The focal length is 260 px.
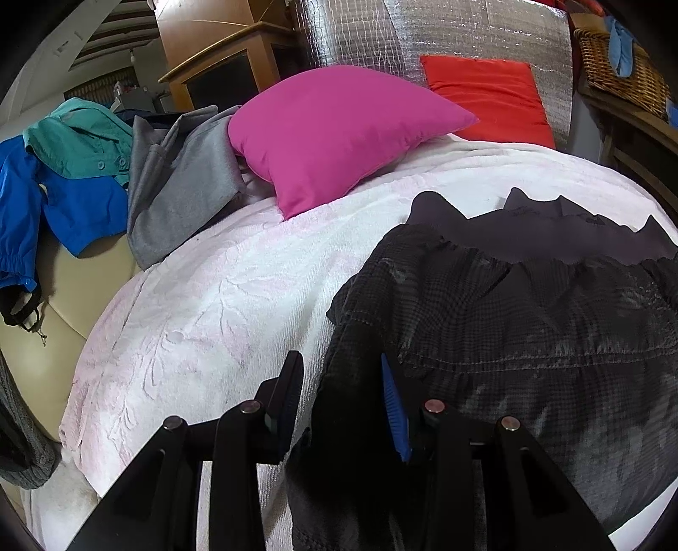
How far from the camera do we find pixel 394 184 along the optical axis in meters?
0.355

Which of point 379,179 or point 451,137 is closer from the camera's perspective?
point 379,179

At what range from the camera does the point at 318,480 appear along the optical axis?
0.080 metres

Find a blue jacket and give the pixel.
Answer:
(64, 204)

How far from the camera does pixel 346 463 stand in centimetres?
8.5

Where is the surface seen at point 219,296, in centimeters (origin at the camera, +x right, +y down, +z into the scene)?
(-14.1, 0.7, 28.5)

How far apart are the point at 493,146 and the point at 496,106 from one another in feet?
0.817

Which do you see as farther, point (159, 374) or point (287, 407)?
point (159, 374)

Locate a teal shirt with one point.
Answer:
[81, 140]

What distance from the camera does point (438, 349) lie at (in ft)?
0.410

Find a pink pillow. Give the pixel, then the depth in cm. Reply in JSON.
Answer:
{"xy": [335, 132], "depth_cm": 33.0}

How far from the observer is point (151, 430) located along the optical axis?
0.178 meters

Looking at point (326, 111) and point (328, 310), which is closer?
point (328, 310)

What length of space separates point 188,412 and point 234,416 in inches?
6.82

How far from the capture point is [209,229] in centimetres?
41.0

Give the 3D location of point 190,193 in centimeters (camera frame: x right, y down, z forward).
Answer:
(-27.5, -18.0, 40.3)

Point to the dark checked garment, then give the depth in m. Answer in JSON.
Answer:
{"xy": [509, 322], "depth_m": 0.117}

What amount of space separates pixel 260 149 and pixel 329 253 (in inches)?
9.46

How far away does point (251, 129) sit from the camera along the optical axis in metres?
0.377

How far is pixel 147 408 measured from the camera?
0.196m

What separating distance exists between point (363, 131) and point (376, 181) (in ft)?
0.277
